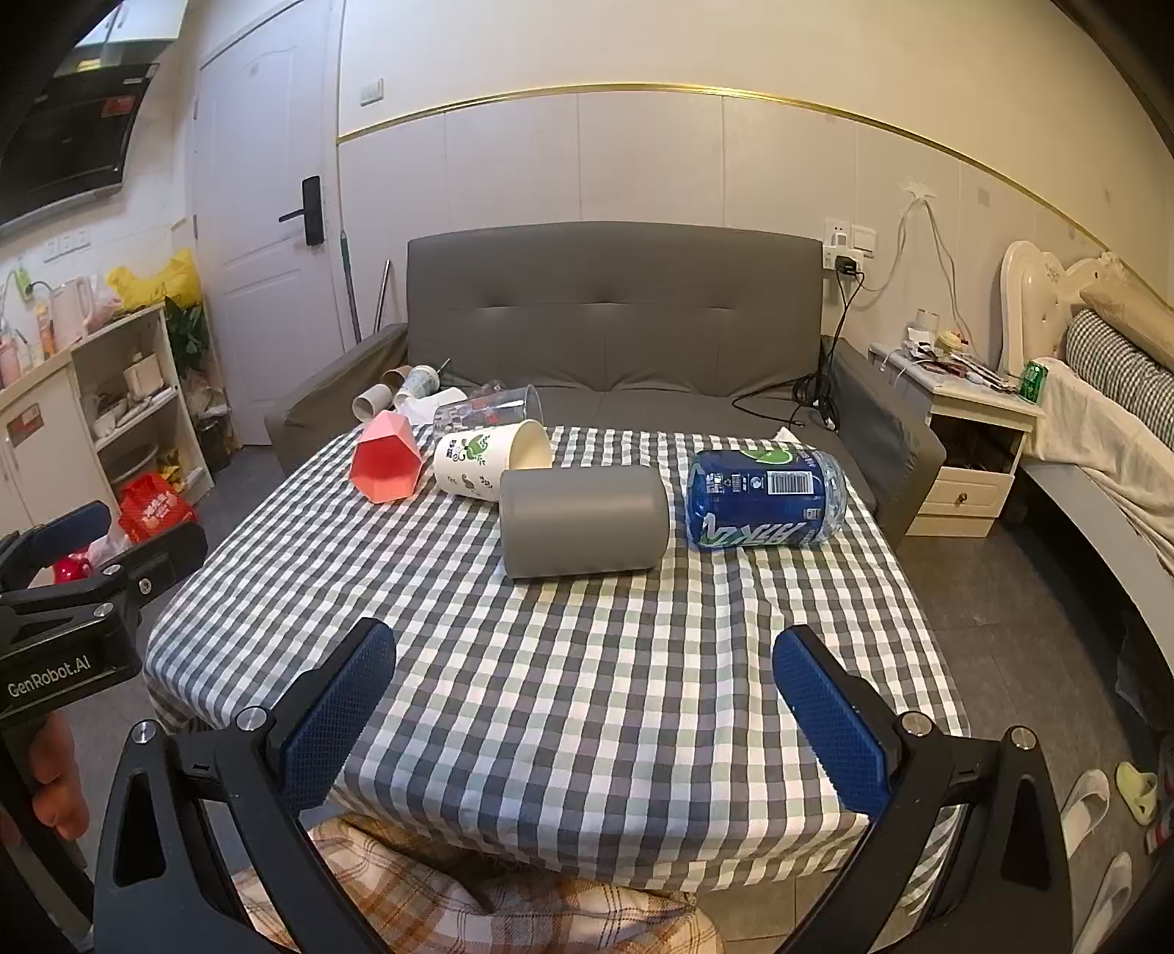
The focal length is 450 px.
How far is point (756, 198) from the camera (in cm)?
98.6
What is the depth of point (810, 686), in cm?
8.3
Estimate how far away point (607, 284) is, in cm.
108.9
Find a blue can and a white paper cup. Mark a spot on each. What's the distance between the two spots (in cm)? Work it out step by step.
Blue can: at (776, 494), depth ≈ 28.7 cm
White paper cup: at (470, 461), depth ≈ 34.6 cm
Offset across the image ≈ 22.0 cm
Depth offset = 34.6 - 28.7 = 5.9 cm
Total distance = √(offset across the image² + depth offset²) = √(22.0² + 5.9²) = 22.8 cm
